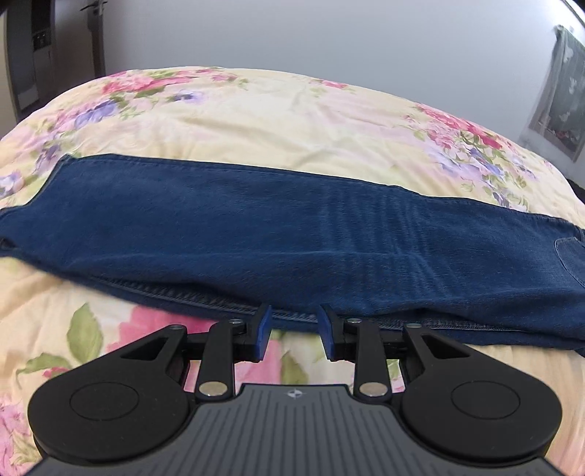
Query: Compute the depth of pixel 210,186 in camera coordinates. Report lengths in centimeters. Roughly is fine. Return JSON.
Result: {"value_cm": 29}
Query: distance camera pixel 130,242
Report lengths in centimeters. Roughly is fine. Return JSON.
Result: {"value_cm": 22}
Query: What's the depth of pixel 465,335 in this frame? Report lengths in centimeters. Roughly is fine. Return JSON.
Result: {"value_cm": 20}
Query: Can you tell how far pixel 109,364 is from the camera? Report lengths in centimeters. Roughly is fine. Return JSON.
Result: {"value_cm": 6}
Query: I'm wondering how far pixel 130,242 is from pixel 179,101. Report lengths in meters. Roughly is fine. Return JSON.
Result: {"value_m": 0.35}
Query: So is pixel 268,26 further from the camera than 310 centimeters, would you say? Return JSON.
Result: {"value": false}
